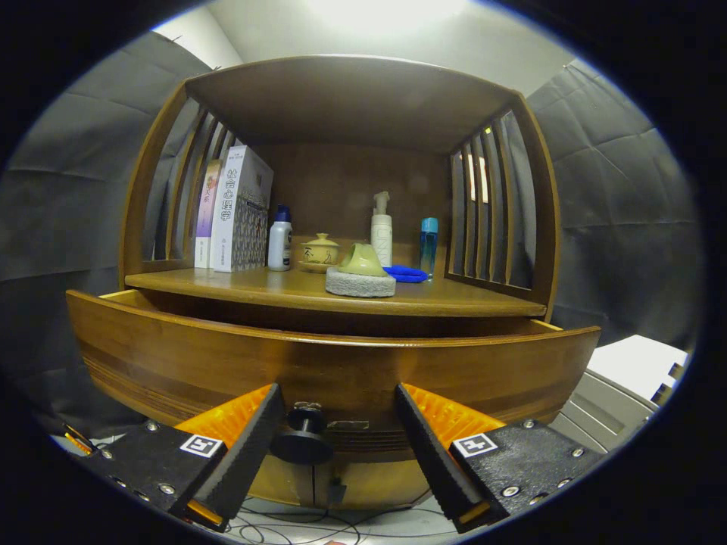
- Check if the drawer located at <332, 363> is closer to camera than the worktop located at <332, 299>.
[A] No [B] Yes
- [B] Yes
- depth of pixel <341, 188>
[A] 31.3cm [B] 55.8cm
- [B] 55.8cm
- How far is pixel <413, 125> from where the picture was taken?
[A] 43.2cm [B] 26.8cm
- [A] 43.2cm
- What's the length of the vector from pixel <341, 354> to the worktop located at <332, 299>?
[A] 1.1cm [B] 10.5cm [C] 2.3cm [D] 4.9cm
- [B] 10.5cm
